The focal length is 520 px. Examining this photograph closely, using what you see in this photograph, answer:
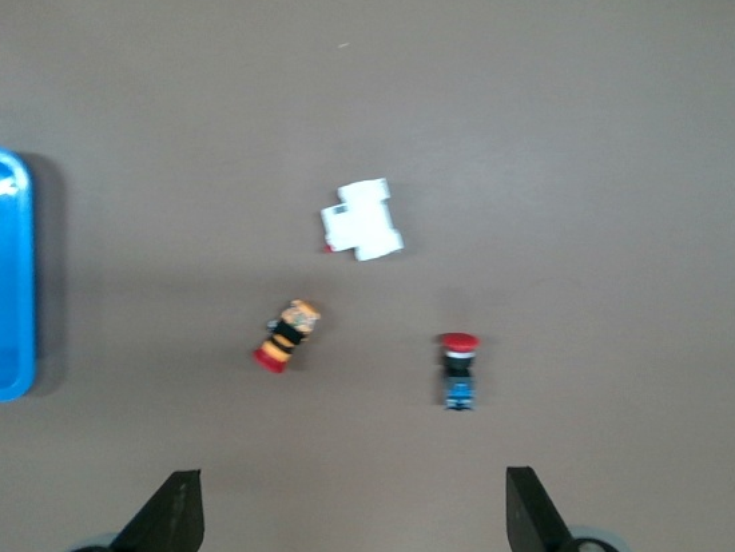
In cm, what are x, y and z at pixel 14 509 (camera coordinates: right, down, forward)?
(-40.8, 27.0, 60.1)

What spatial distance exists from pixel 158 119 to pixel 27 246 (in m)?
0.18

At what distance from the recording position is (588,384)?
1.864 ft

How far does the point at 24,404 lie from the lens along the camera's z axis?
58.7 centimetres

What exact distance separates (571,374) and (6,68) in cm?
68.1

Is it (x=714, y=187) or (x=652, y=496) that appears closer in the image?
(x=714, y=187)

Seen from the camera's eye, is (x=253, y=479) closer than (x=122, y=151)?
No

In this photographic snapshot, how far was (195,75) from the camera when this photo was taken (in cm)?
54.3

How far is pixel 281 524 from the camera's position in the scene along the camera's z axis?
23.46 inches

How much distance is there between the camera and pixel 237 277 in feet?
1.85

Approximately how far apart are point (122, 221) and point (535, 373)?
0.48m

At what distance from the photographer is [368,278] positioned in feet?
1.84

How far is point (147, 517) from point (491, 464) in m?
0.52

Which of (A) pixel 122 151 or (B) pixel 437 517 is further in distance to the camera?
(B) pixel 437 517

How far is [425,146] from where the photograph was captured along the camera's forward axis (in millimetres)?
544

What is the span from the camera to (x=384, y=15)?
0.53 metres

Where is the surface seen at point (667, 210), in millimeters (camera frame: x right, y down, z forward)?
(324, -71, 545)

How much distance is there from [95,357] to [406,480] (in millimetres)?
375

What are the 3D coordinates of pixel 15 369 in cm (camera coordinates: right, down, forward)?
(-38.6, 10.3, 57.5)

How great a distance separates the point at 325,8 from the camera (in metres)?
0.53

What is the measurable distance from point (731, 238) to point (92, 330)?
0.71m
